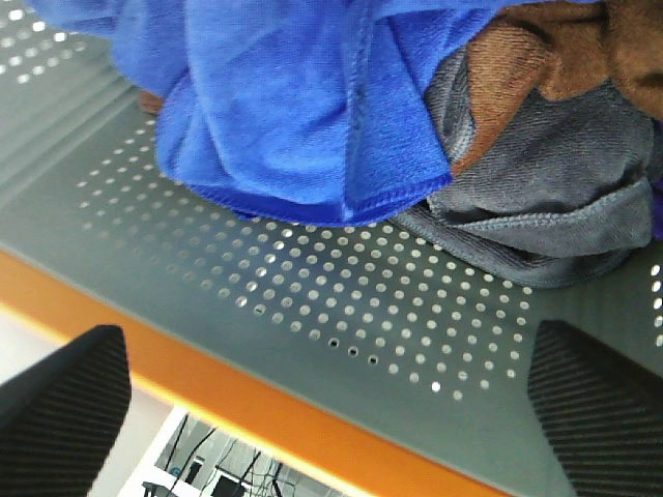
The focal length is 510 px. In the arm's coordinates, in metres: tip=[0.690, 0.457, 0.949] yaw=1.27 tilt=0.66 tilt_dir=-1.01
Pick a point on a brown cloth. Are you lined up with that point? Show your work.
Brown cloth: at (559, 53)
Going straight down, the gripper lands at: (496, 53)
Error right in the picture ~ 0.024 m
Error up in the picture ~ 0.004 m
Picture right, in the arm's axes = (cos(yaw), sin(yaw)) = (cos(1.27), sin(1.27)) = (0.296, 0.955)
Picture up, in the arm's axes = (-sin(yaw), cos(yaw)) = (-0.955, 0.296)
Move = error right * picture right + error up * picture up = 0.024 * (0.296, 0.955) + 0.004 * (-0.955, 0.296) = (0.003, 0.024) m
Target = tip + move = (0.690, 0.457) + (0.003, 0.024) = (0.693, 0.481) m
Length of the move = sqrt(0.003**2 + 0.024**2) = 0.024 m
Lined up (within 0.02 m)? 0.024 >= 0.02, so no
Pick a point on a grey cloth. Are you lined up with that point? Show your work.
Grey cloth: at (549, 207)
Going straight down, the gripper lands at: (496, 53)
Error right in the picture ~ 0.044 m
Error up in the picture ~ -0.054 m
Picture right, in the arm's axes = (cos(yaw), sin(yaw)) = (cos(1.27), sin(1.27)) = (0.296, 0.955)
Picture up, in the arm's axes = (-sin(yaw), cos(yaw)) = (-0.955, 0.296)
Move = error right * picture right + error up * picture up = 0.044 * (0.296, 0.955) + (-0.054) * (-0.955, 0.296) = (0.065, 0.026) m
Target = tip + move = (0.690, 0.457) + (0.065, 0.026) = (0.755, 0.483) m
Length of the move = sqrt(0.065**2 + 0.026**2) = 0.070 m
Lined up (within 0.02 m)? 0.070 >= 0.02, so no
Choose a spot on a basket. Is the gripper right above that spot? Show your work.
Basket: at (342, 300)
Going straight down, the gripper lands at: (496, 53)
Error right in the picture ~ -0.032 m
Error up in the picture ~ -0.113 m
Picture right, in the arm's axes = (cos(yaw), sin(yaw)) = (cos(1.27), sin(1.27)) = (0.296, 0.955)
Picture up, in the arm's axes = (-sin(yaw), cos(yaw)) = (-0.955, 0.296)
Move = error right * picture right + error up * picture up = -0.032 * (0.296, 0.955) + (-0.113) * (-0.955, 0.296) = (0.098, -0.064) m
Target = tip + move = (0.690, 0.457) + (0.098, -0.064) = (0.788, 0.393) m
Length of the move = sqrt(0.098**2 + (-0.064)**2) = 0.117 m
Lined up (within 0.02 m)? 0.117 >= 0.02, so no
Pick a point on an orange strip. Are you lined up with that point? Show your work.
Orange strip: at (239, 388)
Going straight down, the gripper lands at: (496, 53)
Error right in the picture ~ -0.052 m
Error up in the picture ~ -0.110 m
Picture right, in the arm's axes = (cos(yaw), sin(yaw)) = (cos(1.27), sin(1.27)) = (0.296, 0.955)
Picture up, in the arm's axes = (-sin(yaw), cos(yaw)) = (-0.955, 0.296)
Move = error right * picture right + error up * picture up = -0.052 * (0.296, 0.955) + (-0.110) * (-0.955, 0.296) = (0.090, -0.082) m
Target = tip + move = (0.690, 0.457) + (0.090, -0.082) = (0.780, 0.375) m
Length of the move = sqrt(0.090**2 + (-0.082)**2) = 0.122 m
Lined up (within 0.02 m)? 0.122 >= 0.02, so no
